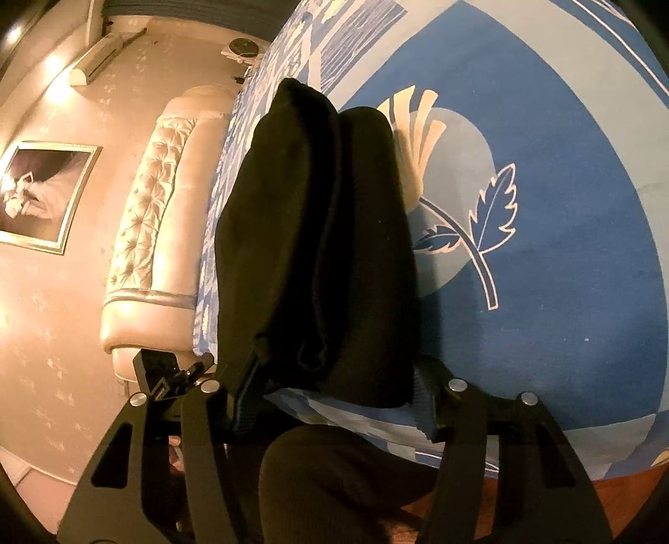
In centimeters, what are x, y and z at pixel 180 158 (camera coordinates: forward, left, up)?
(128.4, 96.1, 69.5)

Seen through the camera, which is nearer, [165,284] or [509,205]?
[509,205]

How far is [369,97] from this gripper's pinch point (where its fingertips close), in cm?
17.1

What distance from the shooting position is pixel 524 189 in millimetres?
71

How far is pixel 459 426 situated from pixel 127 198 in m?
1.83

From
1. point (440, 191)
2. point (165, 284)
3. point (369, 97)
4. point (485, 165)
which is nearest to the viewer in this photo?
point (485, 165)

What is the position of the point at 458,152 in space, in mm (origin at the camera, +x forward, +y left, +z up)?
(97, -55, 53)

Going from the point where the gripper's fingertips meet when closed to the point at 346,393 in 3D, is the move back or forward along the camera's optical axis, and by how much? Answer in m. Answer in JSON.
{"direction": "back", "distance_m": 0.029}

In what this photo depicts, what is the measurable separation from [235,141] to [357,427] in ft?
4.01

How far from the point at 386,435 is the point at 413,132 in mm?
177

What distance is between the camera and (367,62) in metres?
0.17

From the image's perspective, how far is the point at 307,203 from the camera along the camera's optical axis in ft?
0.33

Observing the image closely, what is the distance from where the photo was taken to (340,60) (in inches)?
8.52

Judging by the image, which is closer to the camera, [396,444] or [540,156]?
[540,156]

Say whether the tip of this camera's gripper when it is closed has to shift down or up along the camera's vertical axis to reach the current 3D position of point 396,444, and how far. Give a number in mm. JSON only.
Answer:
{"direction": "down", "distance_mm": 68}

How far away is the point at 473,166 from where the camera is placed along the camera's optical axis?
90 mm

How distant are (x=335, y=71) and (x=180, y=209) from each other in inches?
51.36

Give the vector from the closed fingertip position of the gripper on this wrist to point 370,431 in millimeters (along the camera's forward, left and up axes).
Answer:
(15, -22, -69)

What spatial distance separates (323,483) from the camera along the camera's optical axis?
7.06 inches

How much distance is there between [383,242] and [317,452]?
223mm

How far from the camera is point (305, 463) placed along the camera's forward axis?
201 mm

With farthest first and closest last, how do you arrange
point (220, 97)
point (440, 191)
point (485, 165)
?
point (220, 97) → point (440, 191) → point (485, 165)

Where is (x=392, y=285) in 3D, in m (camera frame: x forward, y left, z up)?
(0.099, -0.023, -0.006)

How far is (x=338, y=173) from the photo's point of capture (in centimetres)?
10.8

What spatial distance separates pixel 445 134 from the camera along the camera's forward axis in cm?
10.4

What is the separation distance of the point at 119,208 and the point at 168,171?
1.582 feet
